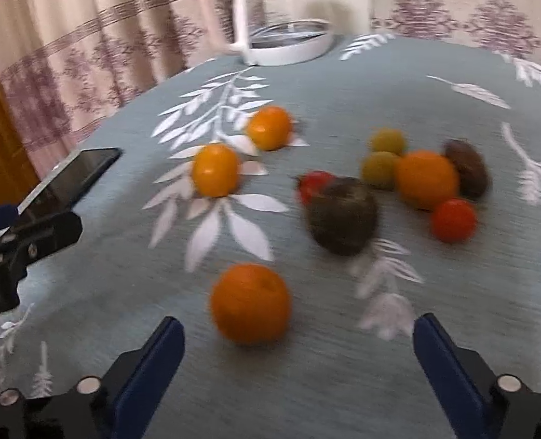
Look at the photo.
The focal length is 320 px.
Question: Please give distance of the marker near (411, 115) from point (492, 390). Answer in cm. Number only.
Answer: Not found

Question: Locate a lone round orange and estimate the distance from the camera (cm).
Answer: (250, 302), 13.7 cm

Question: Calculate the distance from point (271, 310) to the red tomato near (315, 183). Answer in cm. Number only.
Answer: 8.8

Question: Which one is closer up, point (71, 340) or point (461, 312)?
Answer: point (461, 312)

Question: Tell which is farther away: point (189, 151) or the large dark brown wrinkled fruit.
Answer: point (189, 151)

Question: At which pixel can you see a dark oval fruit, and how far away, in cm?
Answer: (467, 169), 17.1 cm

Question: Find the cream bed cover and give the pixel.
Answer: Not in view

